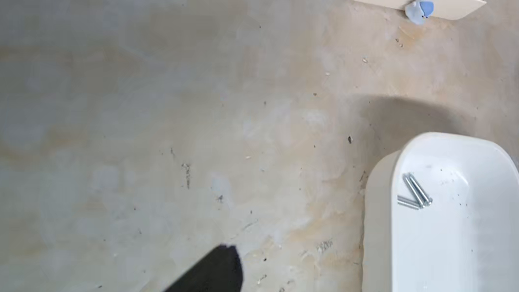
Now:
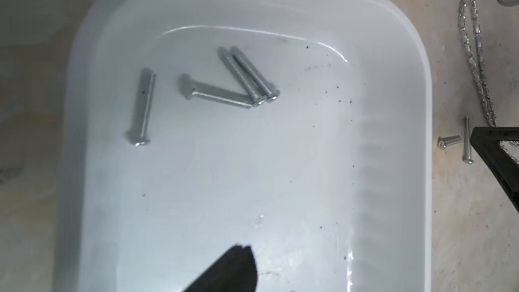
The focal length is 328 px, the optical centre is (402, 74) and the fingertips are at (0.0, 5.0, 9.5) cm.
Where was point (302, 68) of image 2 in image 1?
[439, 183]
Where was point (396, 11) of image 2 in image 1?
[500, 150]
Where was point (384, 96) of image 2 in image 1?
[489, 201]
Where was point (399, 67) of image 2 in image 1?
[500, 183]
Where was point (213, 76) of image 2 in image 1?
[402, 190]
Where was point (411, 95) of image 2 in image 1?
[510, 202]
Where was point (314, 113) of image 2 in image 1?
[447, 212]
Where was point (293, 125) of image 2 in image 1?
[438, 220]
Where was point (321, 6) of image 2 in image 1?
[459, 150]
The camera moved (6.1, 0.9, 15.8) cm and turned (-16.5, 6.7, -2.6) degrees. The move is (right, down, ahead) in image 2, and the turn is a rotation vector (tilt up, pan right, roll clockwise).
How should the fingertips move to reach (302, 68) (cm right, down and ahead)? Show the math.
Same point in image 1: (439, 183)
Lens distortion: small
With the camera's turn undone = (439, 183) rotated by (16.5, -6.7, 2.6) degrees = (397, 85)
Disparity in x = 397 - 302 = 95 px
Pixels from centre = 397 - 402 = -5 px
Depth = (focal length · move right - pixels from centre · move ahead) / disparity = (328 · 6.1 - (-5) · 15.8) / 95 = (2000.8 - (-79)) / 95 = 2079.8 / 95 = 21.9 cm
Right of the camera = (x - centre x) · depth / focal length = (302 - 402) · 21.9 / 328 = -6.7 cm
Down from the camera = (y - centre y) · depth / focal length = (68 - 74) · 21.9 / 328 = -0.4 cm
Offset = (right, down, depth) - fingertips = (-6.7, -0.4, 21.9) - (0.0, 5.0, 9.5) = (-6.7, -5.4, 12.4) cm
Between the fingers? no
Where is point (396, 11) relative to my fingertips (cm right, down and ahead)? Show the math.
Same point in image 1: (500, 150)
Lens distortion: small
With the camera's turn undone = (500, 150) rotated by (16.5, -6.7, 2.6) degrees = (456, 57)
Disparity in x = 456 - 396 = 60 px
Pixels from centre = 456 - 402 = 54 px
Depth = (focal length · move right - pixels from centre · move ahead) / disparity = (328 · 6.1 - 54 · 15.8) / 60 = (2000.8 - 853.2) / 60 = 1147.6 / 60 = 19.1 cm
Right of the camera ≈ -0.3 cm
Down from the camera ≈ -3.4 cm
Offset = (right, down, depth) - fingertips = (-0.3, -3.4, 19.1) - (0.0, 5.0, 9.5) = (-0.3, -8.4, 9.6) cm
Between the fingers? no
